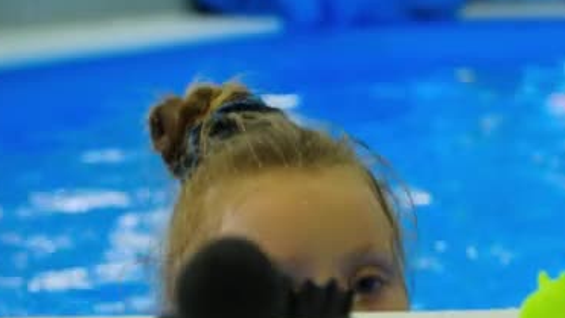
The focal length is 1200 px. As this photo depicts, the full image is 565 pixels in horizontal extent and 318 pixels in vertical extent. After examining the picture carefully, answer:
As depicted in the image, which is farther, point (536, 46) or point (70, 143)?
point (536, 46)

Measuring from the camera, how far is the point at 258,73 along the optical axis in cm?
497

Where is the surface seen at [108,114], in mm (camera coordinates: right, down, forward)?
(-594, -151, 4152)

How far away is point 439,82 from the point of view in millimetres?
5024

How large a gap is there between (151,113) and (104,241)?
1258 millimetres

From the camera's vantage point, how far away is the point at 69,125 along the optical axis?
3966 millimetres

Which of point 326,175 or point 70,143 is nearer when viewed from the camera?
point 326,175

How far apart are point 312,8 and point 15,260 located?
421cm

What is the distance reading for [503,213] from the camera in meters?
3.01

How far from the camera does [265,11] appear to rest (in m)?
7.10

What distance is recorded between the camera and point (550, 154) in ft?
11.7

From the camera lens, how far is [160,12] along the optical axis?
23.9 ft

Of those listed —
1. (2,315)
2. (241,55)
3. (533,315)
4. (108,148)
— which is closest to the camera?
(533,315)

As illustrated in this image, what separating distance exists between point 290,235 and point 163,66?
3773 mm

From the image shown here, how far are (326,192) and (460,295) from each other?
1319 mm

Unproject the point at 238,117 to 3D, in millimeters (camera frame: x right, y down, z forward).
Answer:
(-52, -49, 1428)

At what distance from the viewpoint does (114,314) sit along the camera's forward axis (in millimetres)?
2393

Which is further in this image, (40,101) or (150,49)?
(150,49)

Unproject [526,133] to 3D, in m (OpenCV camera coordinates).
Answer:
(0.80, -0.09, 3.92)

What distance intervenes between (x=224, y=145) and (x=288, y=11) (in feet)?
17.7

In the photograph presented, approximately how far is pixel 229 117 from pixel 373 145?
7.45 ft

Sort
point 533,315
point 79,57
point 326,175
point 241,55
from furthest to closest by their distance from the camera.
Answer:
1. point 241,55
2. point 79,57
3. point 326,175
4. point 533,315

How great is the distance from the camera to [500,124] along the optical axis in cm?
409
